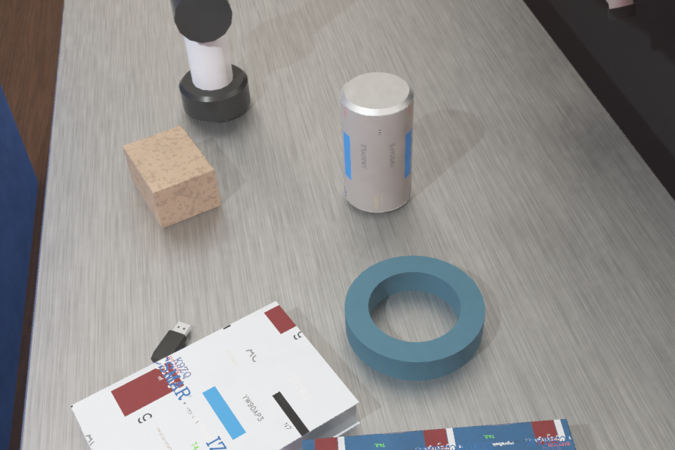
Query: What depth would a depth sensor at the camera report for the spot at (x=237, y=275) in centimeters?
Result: about 73.9 centimeters
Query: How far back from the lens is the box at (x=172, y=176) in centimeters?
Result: about 77.1 centimeters
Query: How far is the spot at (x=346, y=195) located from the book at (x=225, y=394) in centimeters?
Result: about 26.1 centimeters
